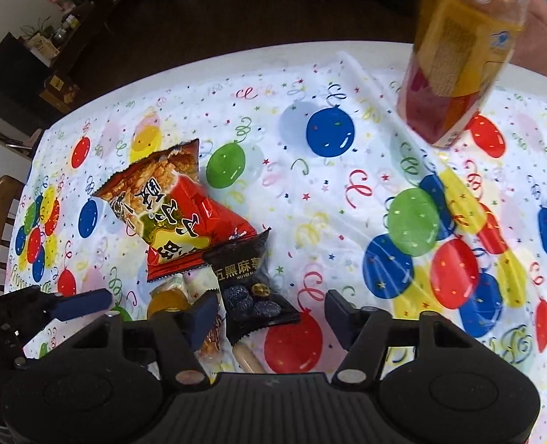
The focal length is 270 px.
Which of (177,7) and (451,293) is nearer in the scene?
(451,293)

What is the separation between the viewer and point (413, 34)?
1.066m

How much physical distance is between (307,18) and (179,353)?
5.513 ft

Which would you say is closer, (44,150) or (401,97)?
(401,97)

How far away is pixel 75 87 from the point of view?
157.1 centimetres

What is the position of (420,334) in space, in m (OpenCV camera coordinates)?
(0.045, 0.034, 0.071)

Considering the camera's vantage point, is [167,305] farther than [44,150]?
No

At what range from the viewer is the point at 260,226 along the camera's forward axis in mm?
218

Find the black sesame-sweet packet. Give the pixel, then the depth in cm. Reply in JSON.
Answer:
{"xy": [253, 284], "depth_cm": 17.7}

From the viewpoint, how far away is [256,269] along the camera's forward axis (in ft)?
0.594

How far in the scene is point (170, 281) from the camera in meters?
0.211

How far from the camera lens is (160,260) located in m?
0.202

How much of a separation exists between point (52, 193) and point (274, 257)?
0.341 m

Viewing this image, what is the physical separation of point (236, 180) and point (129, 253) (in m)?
0.127

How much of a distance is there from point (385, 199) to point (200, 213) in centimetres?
13.8

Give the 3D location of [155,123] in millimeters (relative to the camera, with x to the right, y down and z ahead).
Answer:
(-133, -112, 278)

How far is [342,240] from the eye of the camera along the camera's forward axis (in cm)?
20.1

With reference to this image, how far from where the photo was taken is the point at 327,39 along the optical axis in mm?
1164
